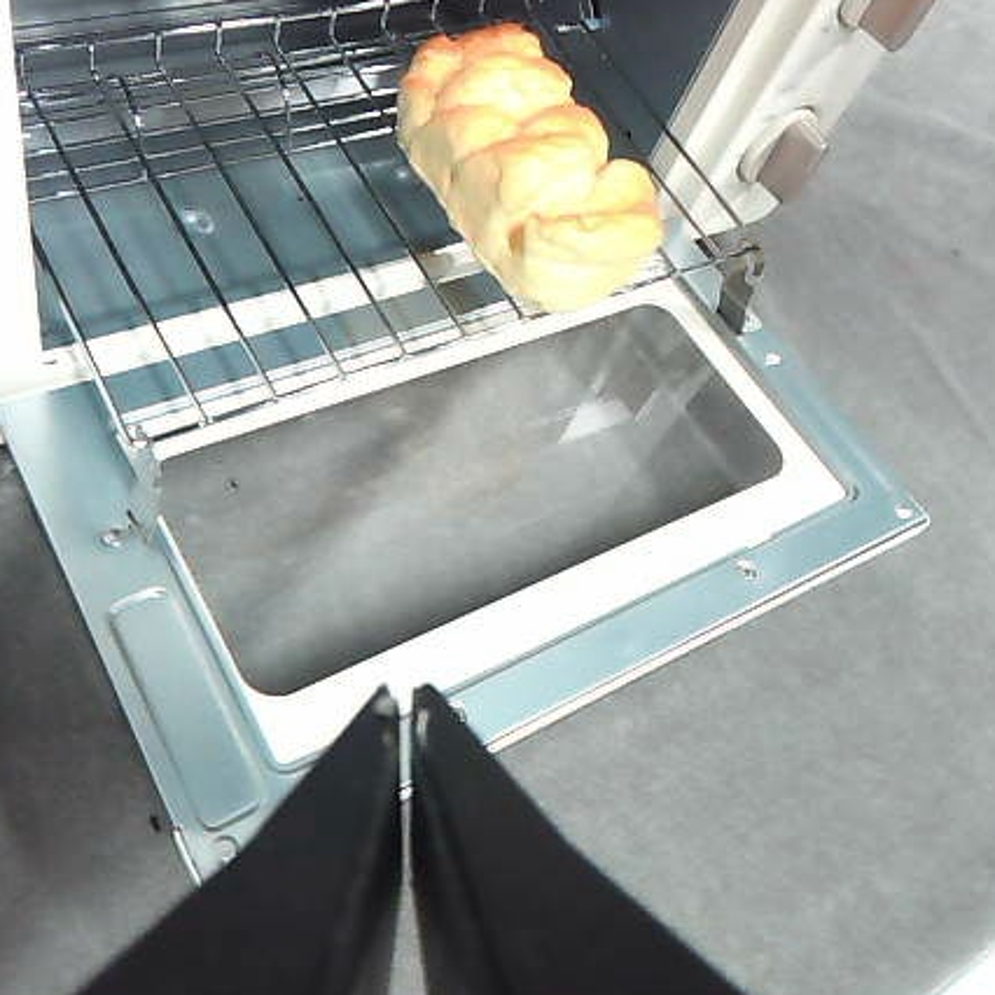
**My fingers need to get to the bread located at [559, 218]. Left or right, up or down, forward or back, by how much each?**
Right: 4.8 cm / up: 2.7 cm / forward: 22.5 cm.

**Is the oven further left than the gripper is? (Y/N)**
Y.

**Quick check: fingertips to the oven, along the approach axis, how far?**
25.5 cm.

